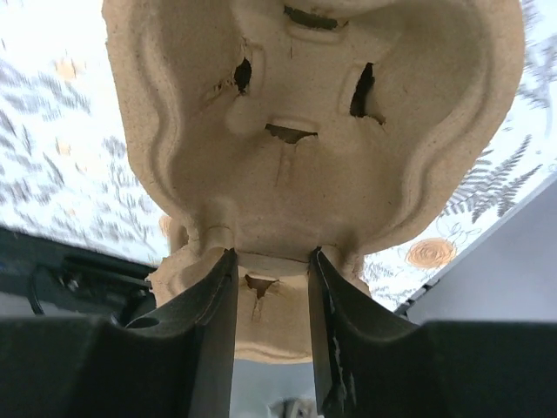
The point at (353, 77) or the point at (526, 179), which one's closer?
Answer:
the point at (353, 77)
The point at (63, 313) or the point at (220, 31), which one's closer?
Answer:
the point at (220, 31)
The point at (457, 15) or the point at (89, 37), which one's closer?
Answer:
the point at (457, 15)
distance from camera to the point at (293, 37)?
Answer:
12.1 cm
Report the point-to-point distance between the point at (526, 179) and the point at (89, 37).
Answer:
29.4 cm
